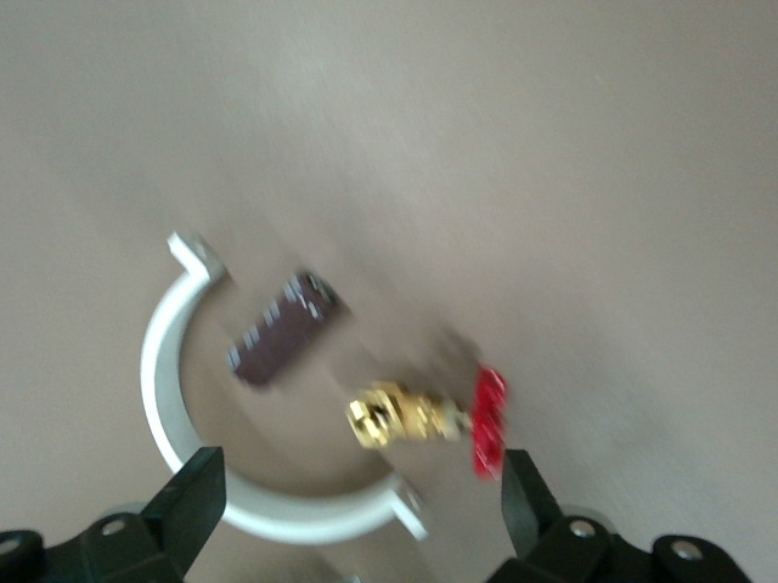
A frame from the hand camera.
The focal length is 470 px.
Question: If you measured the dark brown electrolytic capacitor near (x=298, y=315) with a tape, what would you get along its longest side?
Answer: It comes to about 0.067 m.

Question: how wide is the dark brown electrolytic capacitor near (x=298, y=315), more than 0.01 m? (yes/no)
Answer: Yes

